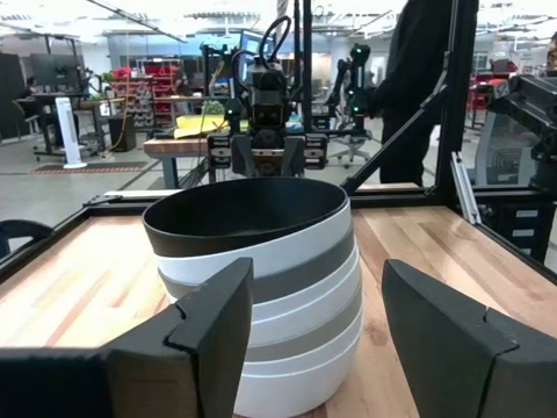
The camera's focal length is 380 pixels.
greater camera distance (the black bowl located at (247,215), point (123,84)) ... point (123,84)
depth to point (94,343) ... 0.390 metres
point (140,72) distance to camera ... 5.094 metres
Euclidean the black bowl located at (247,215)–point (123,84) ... 5.414 metres
